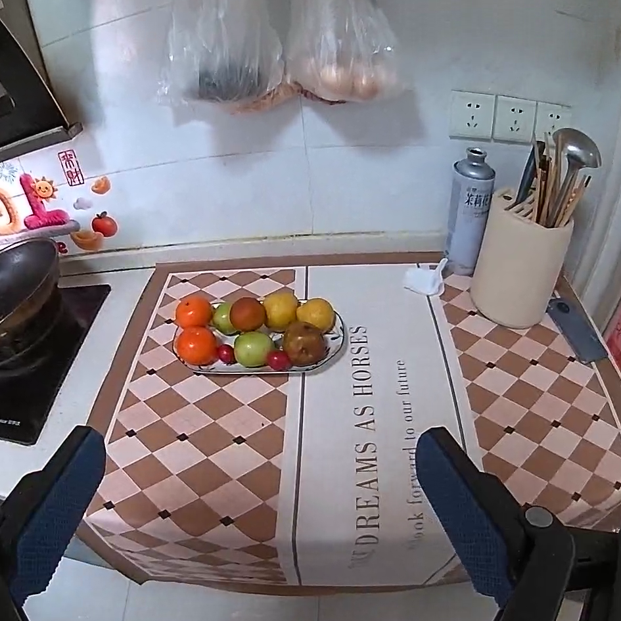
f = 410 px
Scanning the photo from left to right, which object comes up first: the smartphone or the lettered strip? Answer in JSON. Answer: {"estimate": "the lettered strip"}
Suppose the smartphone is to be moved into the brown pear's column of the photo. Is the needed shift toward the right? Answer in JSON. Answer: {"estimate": "no"}
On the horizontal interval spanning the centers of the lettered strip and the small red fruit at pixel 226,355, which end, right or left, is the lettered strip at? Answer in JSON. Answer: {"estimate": "right"}
